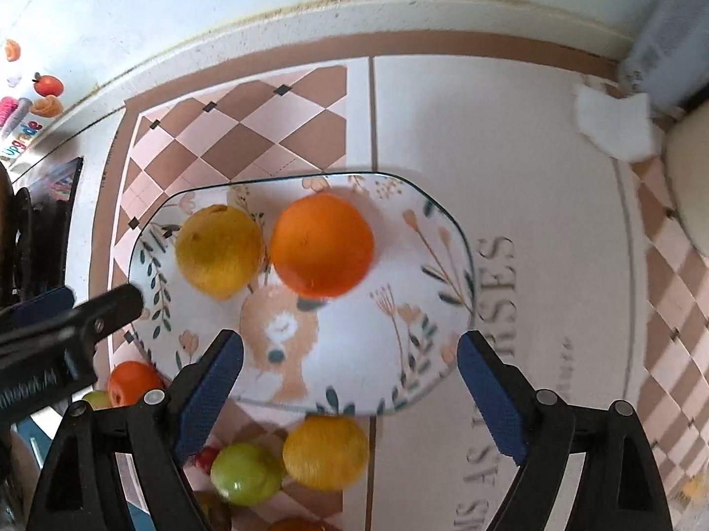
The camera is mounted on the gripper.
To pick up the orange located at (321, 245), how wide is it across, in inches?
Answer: 2.4 in
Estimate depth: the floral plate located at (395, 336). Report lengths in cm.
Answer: 19.6 cm
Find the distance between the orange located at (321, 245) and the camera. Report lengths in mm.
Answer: 164 mm
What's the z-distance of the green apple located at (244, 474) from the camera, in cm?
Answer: 16.4 cm
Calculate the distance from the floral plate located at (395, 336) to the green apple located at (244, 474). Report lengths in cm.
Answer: 15.0 cm
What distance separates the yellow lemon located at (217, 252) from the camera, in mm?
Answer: 167 mm
